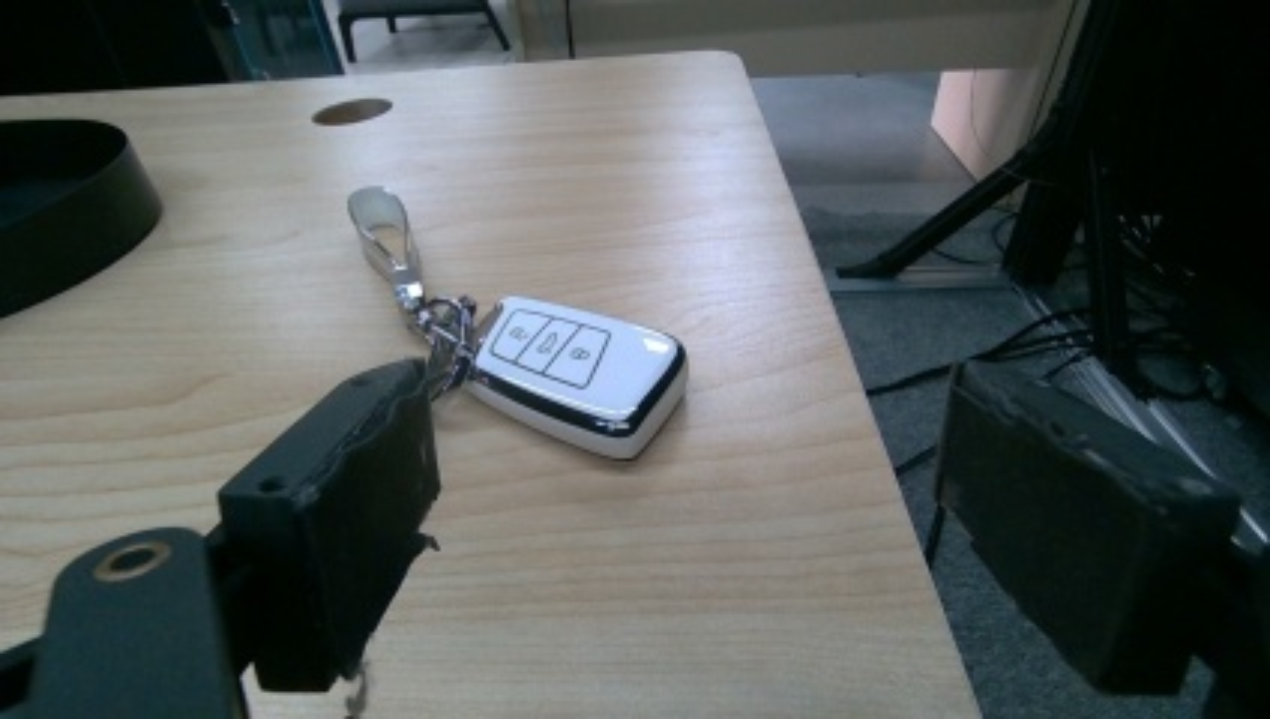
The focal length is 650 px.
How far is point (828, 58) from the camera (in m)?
1.427
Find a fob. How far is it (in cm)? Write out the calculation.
Pixel: (579, 372)
Endpoints: (479, 343), (673, 407)
Size in the image = √((673 − 479)² + (407 − 343)²) = 204 px
True size ≈ 5.9 cm
Depth = focal length × true size ÷ size in the image = 650 × 5.9 ÷ 204 = 18.8 cm
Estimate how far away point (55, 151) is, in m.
0.332
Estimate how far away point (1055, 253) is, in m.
1.261
